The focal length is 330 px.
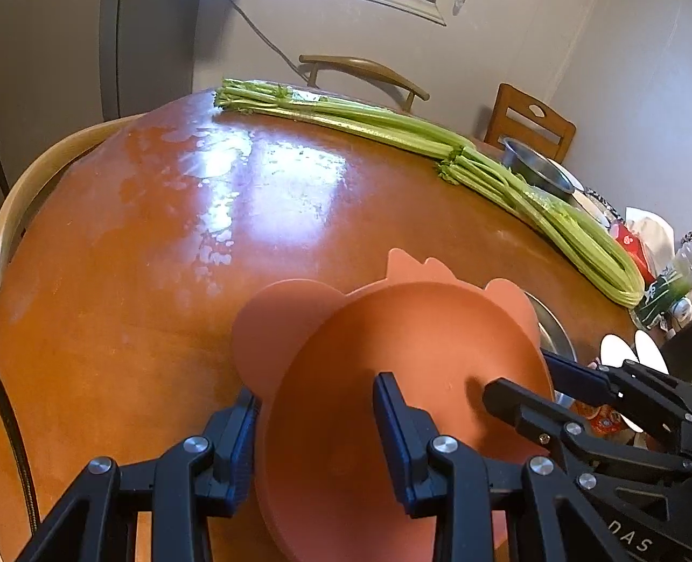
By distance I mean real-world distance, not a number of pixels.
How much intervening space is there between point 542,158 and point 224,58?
1147mm

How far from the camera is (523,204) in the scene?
436 mm

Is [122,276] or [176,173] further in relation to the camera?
[176,173]

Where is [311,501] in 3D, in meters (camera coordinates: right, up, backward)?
(-0.012, -0.081, -0.103)

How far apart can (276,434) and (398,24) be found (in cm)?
136.1

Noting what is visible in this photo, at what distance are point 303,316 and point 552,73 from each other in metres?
1.67

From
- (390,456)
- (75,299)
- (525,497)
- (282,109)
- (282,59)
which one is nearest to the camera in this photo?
(525,497)

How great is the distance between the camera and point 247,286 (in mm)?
242

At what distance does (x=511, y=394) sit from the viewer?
5.00 inches

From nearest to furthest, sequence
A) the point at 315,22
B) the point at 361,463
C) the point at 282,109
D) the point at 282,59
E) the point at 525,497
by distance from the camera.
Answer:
the point at 525,497, the point at 361,463, the point at 282,109, the point at 315,22, the point at 282,59

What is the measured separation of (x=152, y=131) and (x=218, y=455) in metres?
0.43

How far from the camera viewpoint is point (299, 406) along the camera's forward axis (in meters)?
0.11

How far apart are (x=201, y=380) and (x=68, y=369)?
0.10 metres

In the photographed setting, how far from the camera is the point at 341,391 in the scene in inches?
5.00

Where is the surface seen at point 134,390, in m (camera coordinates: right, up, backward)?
(-0.129, -0.066, -0.165)

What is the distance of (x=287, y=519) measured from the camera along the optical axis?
0.301 ft

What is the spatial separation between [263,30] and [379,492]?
4.456ft

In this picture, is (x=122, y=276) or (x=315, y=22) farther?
(x=315, y=22)

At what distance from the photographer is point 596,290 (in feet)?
1.39

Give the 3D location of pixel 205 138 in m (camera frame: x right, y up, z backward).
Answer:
(-0.173, 0.183, -0.365)

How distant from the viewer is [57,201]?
9.23 inches

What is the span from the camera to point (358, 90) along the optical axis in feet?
3.85

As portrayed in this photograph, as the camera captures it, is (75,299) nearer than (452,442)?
No
